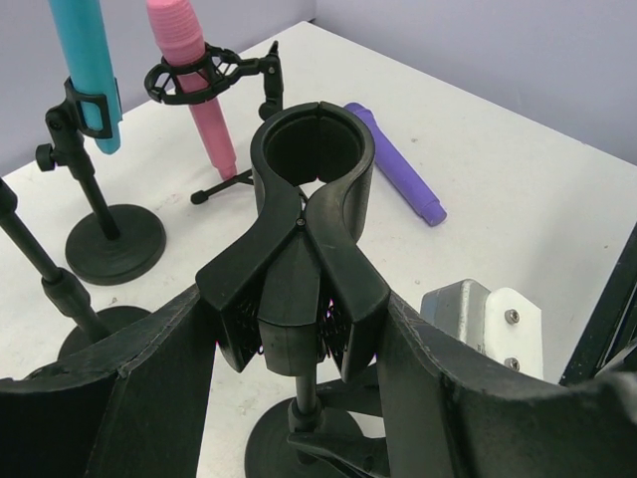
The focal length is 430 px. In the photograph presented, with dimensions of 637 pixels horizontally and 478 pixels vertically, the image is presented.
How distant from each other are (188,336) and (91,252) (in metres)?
0.45

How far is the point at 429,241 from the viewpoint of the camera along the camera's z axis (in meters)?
0.55

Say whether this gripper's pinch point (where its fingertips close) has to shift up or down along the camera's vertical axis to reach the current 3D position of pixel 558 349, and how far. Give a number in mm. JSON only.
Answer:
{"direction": "down", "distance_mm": 100}

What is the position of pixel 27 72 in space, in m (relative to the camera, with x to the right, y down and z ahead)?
(-0.381, -0.218, 0.554)

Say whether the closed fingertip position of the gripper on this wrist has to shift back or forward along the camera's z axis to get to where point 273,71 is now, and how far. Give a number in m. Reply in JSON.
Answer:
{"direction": "forward", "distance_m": 0.290}

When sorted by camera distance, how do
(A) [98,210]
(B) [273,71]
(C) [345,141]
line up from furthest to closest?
(A) [98,210] → (B) [273,71] → (C) [345,141]

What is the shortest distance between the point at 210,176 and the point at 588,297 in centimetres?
50.6

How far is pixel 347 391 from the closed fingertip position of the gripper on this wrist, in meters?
0.14

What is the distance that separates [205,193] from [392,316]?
489 millimetres

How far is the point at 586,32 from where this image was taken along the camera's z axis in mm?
645

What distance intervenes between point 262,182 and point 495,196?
53.9cm

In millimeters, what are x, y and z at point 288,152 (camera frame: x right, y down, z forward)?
(-12, -34, 170)

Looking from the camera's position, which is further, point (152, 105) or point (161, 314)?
point (152, 105)

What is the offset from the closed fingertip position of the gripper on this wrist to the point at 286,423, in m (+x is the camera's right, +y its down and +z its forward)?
(-0.022, 0.151, 0.244)

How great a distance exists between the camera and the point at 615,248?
0.56 m

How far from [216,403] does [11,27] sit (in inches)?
20.01

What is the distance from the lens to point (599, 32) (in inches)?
24.96

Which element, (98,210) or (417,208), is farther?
(417,208)

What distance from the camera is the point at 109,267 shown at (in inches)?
19.04

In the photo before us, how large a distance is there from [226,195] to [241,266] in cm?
48.4

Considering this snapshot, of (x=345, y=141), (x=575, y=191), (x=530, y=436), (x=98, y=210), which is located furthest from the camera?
(x=575, y=191)

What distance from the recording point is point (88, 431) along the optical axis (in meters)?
0.06

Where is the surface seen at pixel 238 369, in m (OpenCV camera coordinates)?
(-0.024, 0.039, 0.128)

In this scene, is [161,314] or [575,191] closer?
[161,314]

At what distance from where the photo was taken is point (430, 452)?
0.07 metres

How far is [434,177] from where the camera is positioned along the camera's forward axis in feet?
2.04

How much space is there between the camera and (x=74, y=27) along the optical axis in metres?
0.31
